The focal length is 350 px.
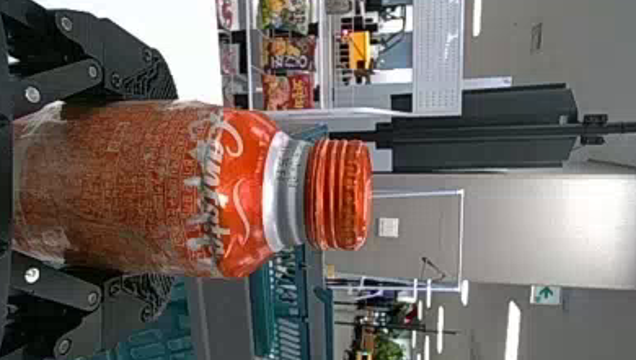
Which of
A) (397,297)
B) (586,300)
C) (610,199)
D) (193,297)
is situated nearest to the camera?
(193,297)

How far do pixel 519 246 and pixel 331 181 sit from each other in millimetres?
2436

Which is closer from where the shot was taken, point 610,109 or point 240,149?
point 240,149

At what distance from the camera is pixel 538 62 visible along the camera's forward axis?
3.60m

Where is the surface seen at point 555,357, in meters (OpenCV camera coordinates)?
(2.133, 1.602, 3.189)

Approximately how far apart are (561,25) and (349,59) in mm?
4574

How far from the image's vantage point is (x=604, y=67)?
2.69m

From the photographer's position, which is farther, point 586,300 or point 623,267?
point 586,300

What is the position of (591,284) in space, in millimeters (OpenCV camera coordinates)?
(1640, 628, 2140)

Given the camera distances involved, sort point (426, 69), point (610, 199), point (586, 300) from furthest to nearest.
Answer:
point (586, 300), point (610, 199), point (426, 69)

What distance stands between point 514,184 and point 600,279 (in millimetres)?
761

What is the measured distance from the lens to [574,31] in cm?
308.5

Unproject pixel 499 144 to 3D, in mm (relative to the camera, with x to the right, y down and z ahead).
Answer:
(743, -147, 1461)

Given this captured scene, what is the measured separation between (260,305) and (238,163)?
0.529ft

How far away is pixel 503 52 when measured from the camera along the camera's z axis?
447.8cm

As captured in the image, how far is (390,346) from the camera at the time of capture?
23.869ft

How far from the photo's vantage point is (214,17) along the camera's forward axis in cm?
71.4

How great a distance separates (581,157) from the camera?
2.75 metres

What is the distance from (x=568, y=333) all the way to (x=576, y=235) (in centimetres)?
144.6

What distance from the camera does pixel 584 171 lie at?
217.1 cm

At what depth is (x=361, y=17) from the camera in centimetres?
769.5

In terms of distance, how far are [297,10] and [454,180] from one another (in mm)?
1377

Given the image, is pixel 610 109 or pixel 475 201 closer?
pixel 475 201
